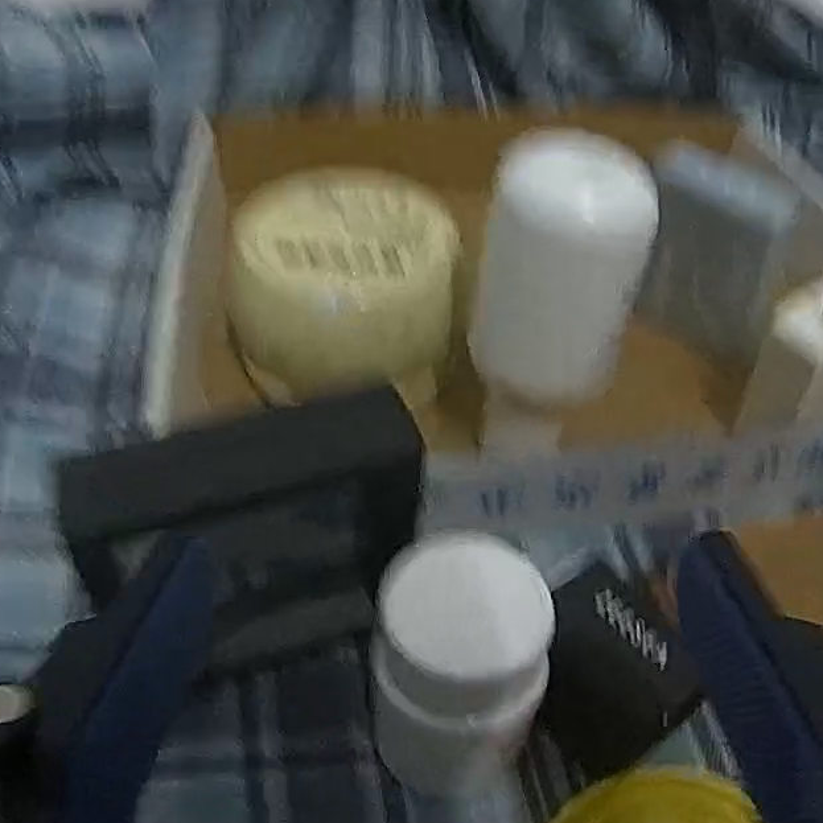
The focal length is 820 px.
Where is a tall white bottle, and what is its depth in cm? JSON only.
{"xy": [562, 264], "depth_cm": 18.2}
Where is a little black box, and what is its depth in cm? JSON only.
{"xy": [625, 661], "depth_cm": 15.4}
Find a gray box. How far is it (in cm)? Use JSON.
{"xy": [717, 245], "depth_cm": 25.2}
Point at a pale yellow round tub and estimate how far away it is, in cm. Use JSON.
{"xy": [344, 264], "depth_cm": 22.6}
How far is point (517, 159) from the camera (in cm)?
18.7
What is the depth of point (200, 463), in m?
0.14
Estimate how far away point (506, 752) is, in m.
0.14
